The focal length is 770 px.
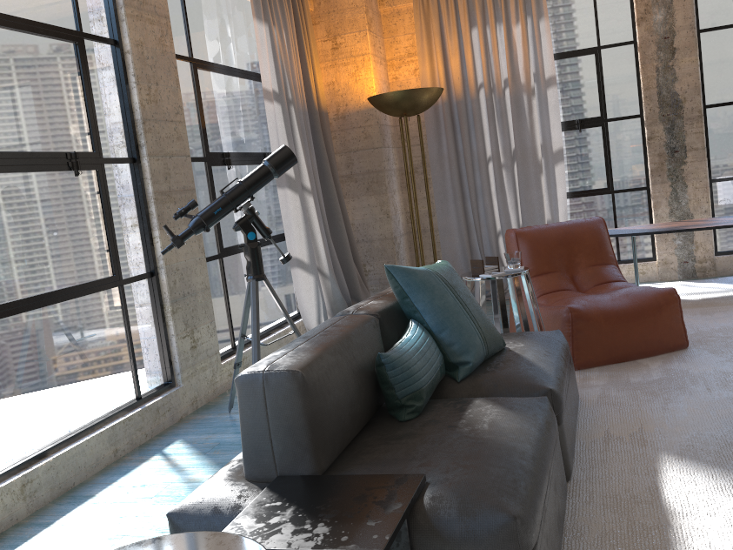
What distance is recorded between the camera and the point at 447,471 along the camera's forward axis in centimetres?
203

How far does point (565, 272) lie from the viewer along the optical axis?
15.6ft

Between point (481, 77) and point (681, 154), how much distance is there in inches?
71.8

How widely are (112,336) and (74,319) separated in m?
0.29

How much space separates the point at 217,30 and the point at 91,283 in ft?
7.49

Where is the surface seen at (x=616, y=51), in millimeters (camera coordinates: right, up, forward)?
(2145, 1917, 6565)

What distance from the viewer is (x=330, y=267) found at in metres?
5.83

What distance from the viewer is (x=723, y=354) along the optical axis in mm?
4128

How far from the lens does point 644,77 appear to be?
21.2 ft

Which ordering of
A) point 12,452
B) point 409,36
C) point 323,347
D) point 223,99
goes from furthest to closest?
point 409,36
point 223,99
point 12,452
point 323,347

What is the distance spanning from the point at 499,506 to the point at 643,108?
5.47m

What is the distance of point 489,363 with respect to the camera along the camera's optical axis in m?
3.04

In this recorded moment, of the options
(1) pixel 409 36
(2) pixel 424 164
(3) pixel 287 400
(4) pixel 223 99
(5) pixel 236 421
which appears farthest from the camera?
(1) pixel 409 36

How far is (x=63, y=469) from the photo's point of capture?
3370mm

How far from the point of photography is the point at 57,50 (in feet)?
12.0

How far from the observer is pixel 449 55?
22.1ft

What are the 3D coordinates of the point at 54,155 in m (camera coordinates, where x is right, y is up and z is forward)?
(-1.44, 0.55, 3.56)

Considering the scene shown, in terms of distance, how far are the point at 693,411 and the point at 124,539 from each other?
2354mm

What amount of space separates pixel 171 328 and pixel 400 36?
3.94 m

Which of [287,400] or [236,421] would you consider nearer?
[287,400]

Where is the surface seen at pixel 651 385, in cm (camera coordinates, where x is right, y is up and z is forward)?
(139, -54, 375)

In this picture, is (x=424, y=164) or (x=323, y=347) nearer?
(x=323, y=347)

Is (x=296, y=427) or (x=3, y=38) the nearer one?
(x=296, y=427)
